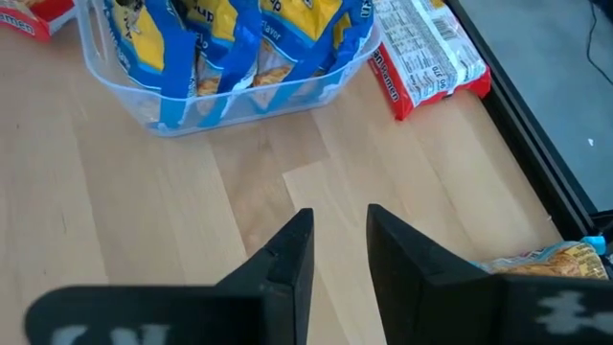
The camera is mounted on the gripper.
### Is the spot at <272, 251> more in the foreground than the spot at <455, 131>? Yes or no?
Yes.

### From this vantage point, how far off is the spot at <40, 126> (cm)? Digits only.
23.0

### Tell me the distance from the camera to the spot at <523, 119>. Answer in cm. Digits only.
32.2

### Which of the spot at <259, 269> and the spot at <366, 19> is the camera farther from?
spot at <366, 19>

